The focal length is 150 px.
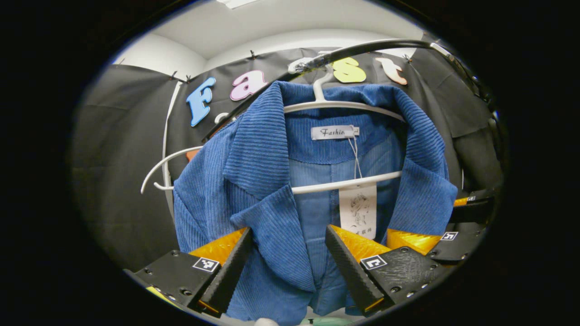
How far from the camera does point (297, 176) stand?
13.2 cm

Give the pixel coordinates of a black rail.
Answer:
(385, 45)

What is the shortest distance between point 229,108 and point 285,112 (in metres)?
0.601

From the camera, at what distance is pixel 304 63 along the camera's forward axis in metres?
0.135

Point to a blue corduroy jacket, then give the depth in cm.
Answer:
[253, 172], 11.1 cm

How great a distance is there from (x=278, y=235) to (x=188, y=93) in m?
1.005

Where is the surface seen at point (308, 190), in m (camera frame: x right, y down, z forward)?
(0.016, 0.024, 0.123)

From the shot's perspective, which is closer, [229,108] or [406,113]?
[406,113]

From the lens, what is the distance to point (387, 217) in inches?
4.99

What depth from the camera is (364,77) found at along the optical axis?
0.537 metres

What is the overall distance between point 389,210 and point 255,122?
171mm

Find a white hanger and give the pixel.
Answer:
(345,105)

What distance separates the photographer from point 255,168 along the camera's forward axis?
111mm

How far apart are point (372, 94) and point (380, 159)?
0.079 meters

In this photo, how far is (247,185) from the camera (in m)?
0.110

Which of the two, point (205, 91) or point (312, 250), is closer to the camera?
point (312, 250)

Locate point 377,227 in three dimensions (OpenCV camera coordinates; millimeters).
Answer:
(100, 80, 127)

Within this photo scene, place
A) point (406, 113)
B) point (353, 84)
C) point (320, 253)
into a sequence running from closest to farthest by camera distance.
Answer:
point (406, 113)
point (320, 253)
point (353, 84)

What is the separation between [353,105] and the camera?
12.7 centimetres

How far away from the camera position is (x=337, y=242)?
0.304ft
